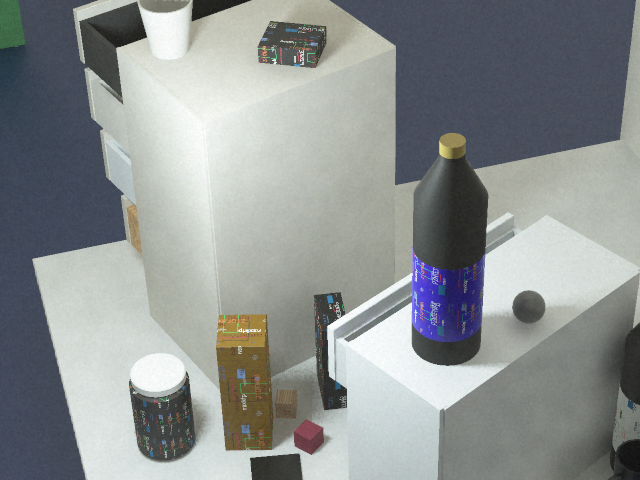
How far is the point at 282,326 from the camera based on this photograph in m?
2.325

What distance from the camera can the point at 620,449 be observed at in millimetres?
2104

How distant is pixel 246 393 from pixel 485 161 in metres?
1.982

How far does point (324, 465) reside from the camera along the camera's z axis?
222.1 centimetres

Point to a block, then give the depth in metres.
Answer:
(308,437), 2.223 metres

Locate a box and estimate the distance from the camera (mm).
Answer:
(292, 44), 2121 mm

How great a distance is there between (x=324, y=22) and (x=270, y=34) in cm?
11.2

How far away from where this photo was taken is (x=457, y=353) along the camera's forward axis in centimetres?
188.8

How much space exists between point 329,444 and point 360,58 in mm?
572

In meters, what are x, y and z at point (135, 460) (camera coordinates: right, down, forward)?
(-0.272, 0.325, 2.239)

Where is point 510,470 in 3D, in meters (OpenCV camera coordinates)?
(0.255, 0.308, 2.033)

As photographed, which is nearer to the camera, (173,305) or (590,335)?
(590,335)

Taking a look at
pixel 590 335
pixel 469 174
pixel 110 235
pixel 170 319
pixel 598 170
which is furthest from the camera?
pixel 110 235

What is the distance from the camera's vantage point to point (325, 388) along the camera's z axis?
228.2cm

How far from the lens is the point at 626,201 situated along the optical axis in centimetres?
270.3

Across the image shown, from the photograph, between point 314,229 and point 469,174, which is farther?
point 314,229

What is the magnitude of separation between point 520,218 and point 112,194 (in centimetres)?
157.1

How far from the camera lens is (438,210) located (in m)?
1.757

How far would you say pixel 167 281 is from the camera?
2365 mm
